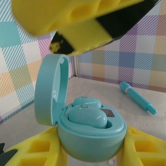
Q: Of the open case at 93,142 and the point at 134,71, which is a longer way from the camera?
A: The point at 134,71 is more distant.
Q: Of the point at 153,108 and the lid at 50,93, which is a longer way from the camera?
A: The point at 153,108 is more distant.
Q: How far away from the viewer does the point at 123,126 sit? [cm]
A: Around 6.9 cm.
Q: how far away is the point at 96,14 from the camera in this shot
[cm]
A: It's roughly 6.3 cm from the lens.
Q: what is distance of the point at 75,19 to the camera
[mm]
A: Close to 62 mm.
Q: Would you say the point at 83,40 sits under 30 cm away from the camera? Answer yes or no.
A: yes
